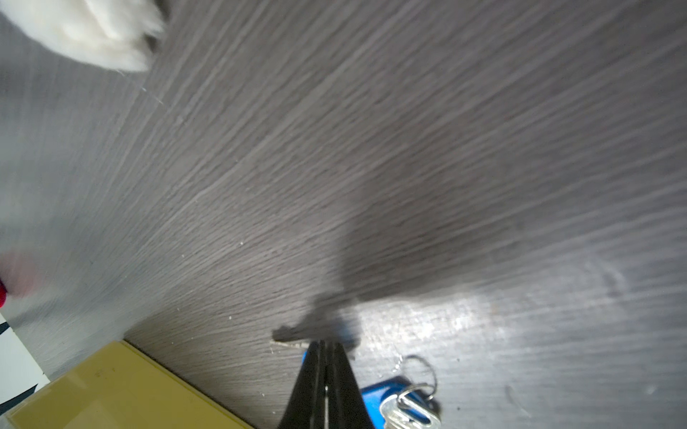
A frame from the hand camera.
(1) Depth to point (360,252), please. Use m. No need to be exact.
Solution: 0.10 m.
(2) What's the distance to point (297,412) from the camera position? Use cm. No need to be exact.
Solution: Estimated at 7 cm.
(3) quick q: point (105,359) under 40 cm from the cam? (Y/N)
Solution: Y
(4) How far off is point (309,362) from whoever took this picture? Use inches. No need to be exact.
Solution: About 3 in.
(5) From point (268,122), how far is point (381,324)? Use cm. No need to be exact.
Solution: Close to 9 cm.
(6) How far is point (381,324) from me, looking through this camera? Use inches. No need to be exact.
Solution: 4 in from the camera.
